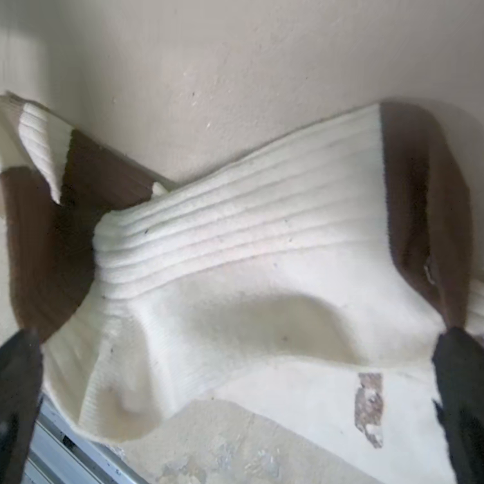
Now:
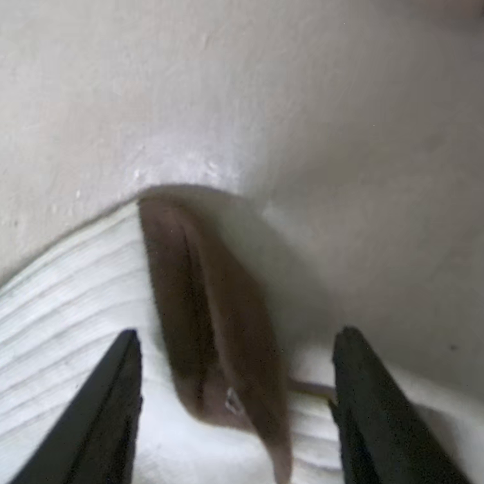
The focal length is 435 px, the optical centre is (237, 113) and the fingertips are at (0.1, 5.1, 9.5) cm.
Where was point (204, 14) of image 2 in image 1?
out of view
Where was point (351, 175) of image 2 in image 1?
[437, 38]
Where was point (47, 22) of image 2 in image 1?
out of view
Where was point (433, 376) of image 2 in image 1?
out of view
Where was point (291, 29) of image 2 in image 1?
out of view
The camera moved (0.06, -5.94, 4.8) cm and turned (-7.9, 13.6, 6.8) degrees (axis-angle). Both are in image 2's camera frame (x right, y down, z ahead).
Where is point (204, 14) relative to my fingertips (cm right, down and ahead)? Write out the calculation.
Match in image 1: out of view, so can't triangulate
Depth by eye ≈ 9.6 cm
Right of the camera ≈ -0.7 cm
Down from the camera ≈ -2.0 cm
From the fingertips = (right, down, depth) - fingertips = (-0.7, -2.0, 9.6) - (0.1, 5.1, 9.5) = (-0.8, -7.1, 0.1) cm
Would closing now pinch that exact spot? no
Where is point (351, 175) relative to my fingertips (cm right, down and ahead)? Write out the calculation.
Match in image 1: (437, 38)
Lens distortion: small
Corrected for the turn = (437, 38) rotated by (7.9, -13.6, -6.8) degrees = (314, -34)
Disparity in y = -34 - 175 = -209 px
Pixels from centre = -34 - 113 = -147 px
Depth = (focal length × move down - pixels from centre × move ahead) / disparity = (435 × (-5.94) - (-147) × 4.8) / (-209) = (-2583.9 - (-705.6)) / (-209) = -1878.3 / (-209) = 9.0 cm
Right of the camera = (x - centre x) × depth / focal length = (351 - 237) × 9.0 / 435 = 2.4 cm
Down from the camera = (y - centre y) × depth / focal length = (175 - 113) × 9.0 / 435 = 1.3 cm
From the fingertips = (right, down, depth) - fingertips = (2.4, 1.3, 9.0) - (0.1, 5.1, 9.5) = (2.3, -3.8, -0.5) cm
Would closing now pinch that exact spot? no
